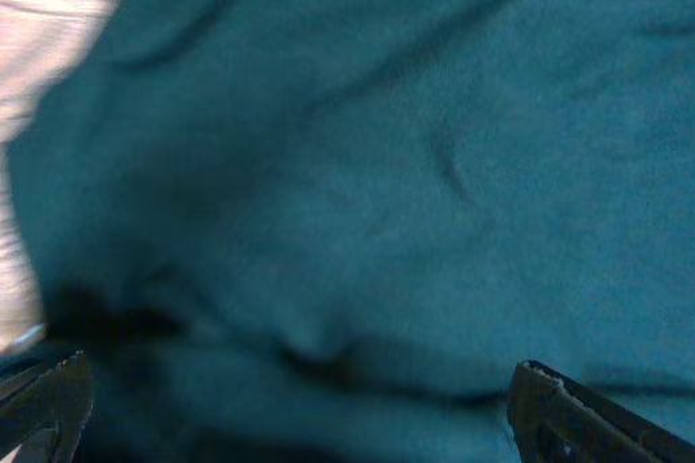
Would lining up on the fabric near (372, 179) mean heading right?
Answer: Yes.
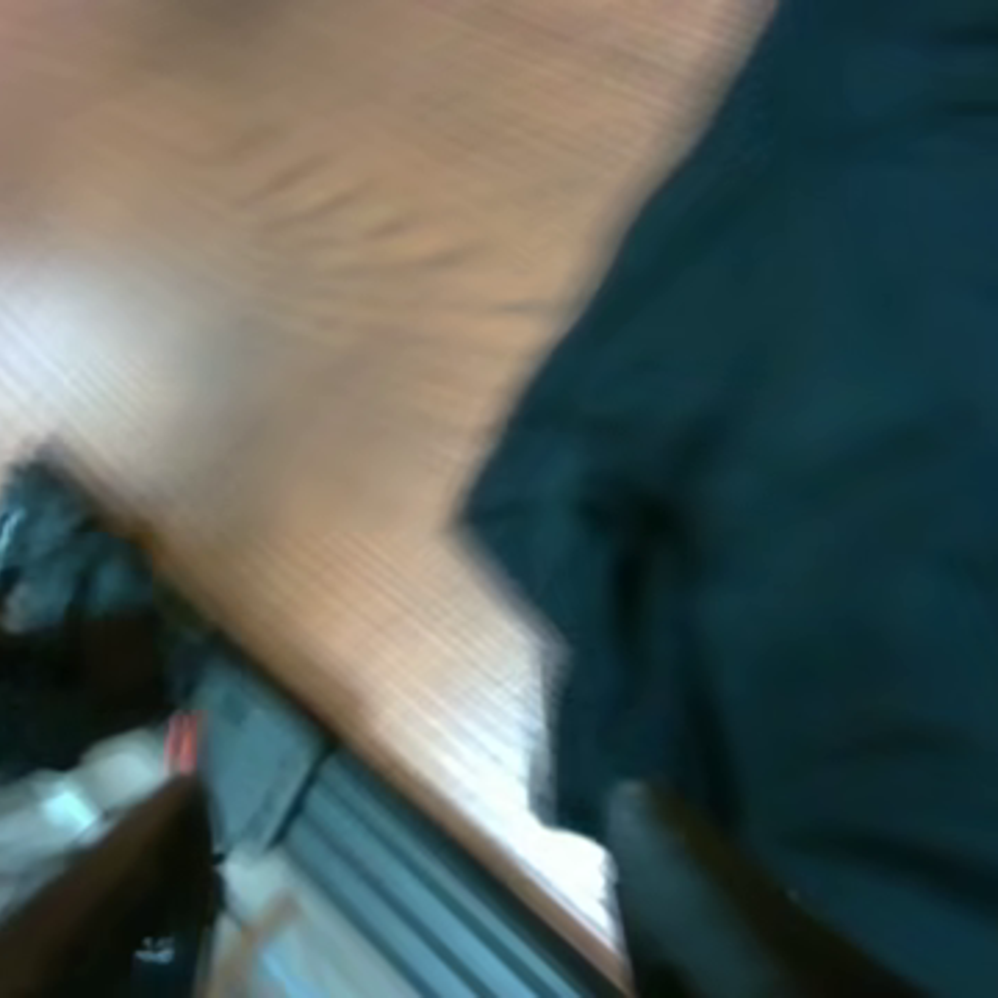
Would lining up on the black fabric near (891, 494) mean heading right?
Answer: Yes.
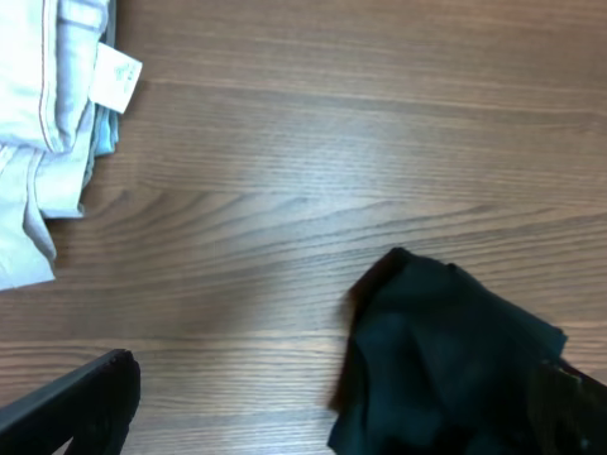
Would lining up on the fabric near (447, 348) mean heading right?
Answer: Yes.
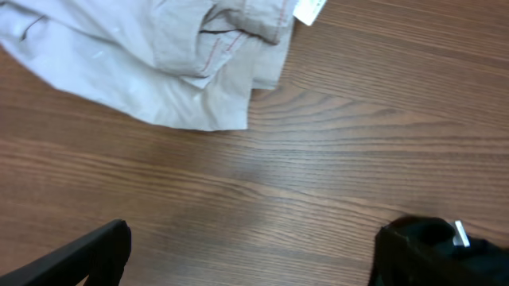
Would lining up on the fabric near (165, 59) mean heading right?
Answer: No.
